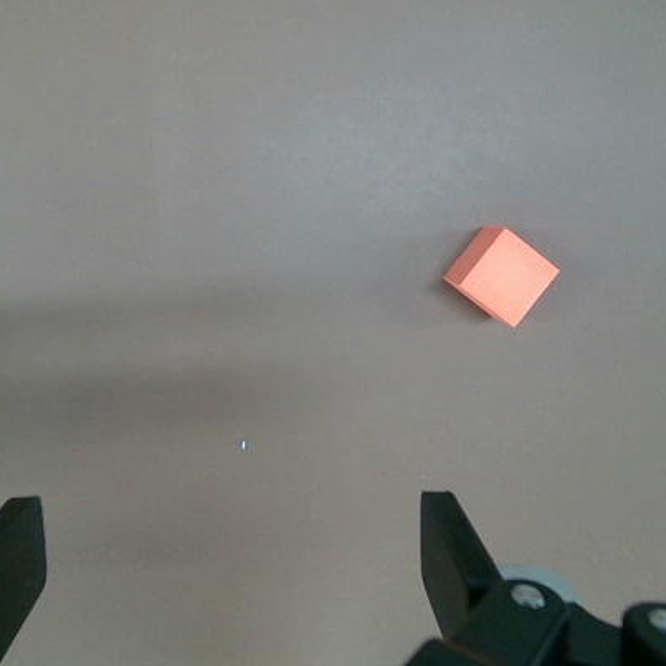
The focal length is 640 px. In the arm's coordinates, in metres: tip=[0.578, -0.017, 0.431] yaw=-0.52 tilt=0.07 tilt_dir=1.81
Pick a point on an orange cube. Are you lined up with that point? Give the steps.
Orange cube: at (499, 270)
Where the gripper would land: (280, 304)
Error right in the image ≈ 0.183 m
Error up in the image ≈ 0.033 m
Image right, in the arm's axes = (cos(yaw), sin(yaw)) = (cos(-0.52), sin(-0.52)) = (0.868, -0.497)
Image up, in the arm's axes = (-sin(yaw), cos(yaw)) = (0.497, 0.868)
Move = error right · image right + error up · image up = 0.183 · (0.868, -0.497) + 0.033 · (0.497, 0.868) = (0.175, -0.062) m
New position = tip + move = (0.578, -0.017) + (0.175, -0.062) = (0.753, -0.079) m
Length of the move = √(0.175² + (-0.062)²) = 0.186 m
Lined up (within 0.02 m)? 0.186 ≥ 0.02, so no
